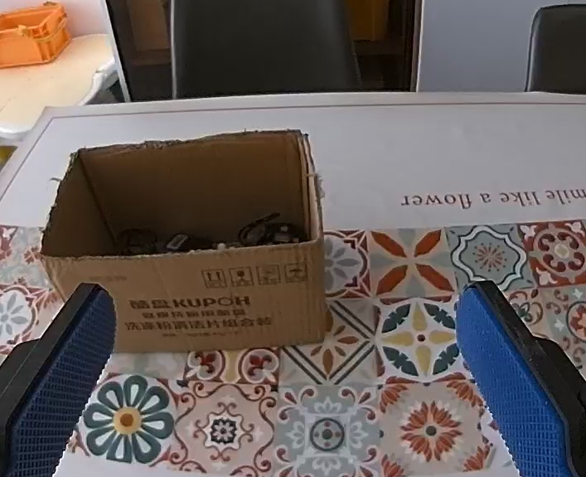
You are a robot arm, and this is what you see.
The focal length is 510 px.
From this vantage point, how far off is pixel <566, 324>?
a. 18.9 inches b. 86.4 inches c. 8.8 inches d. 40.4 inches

a.

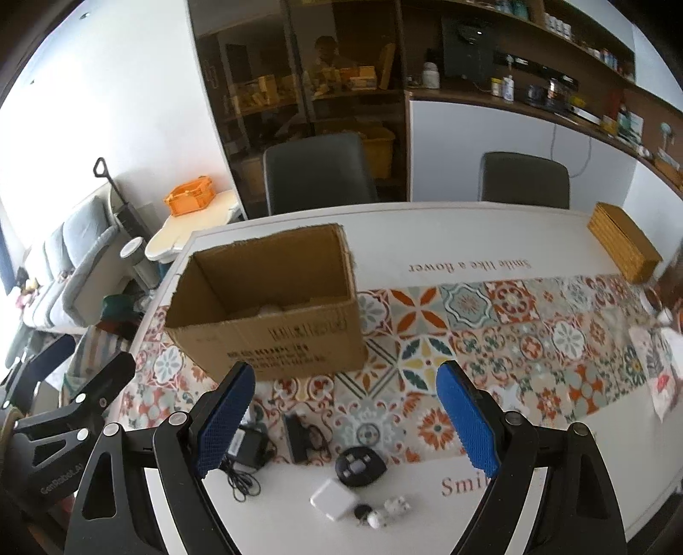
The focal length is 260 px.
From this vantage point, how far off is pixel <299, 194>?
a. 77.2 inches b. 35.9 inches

b.

